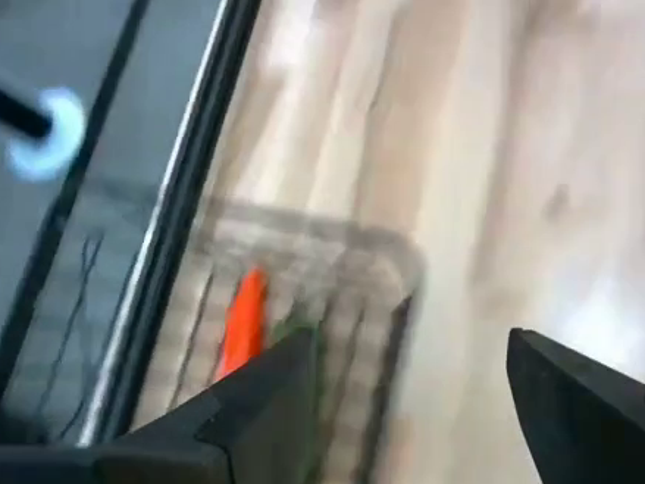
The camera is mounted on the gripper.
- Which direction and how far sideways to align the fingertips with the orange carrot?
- Left: 102 mm.
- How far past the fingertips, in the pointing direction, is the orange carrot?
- 219 mm.
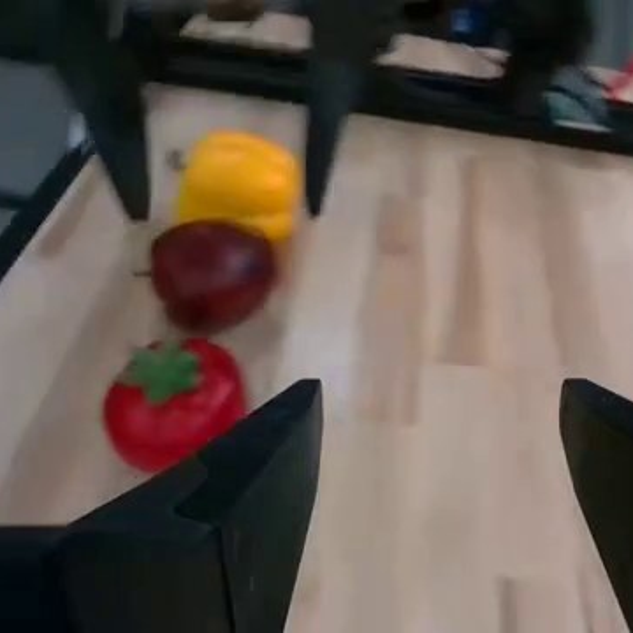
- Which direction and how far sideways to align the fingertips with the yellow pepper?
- Left: 114 mm.
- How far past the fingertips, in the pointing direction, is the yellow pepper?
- 273 mm.
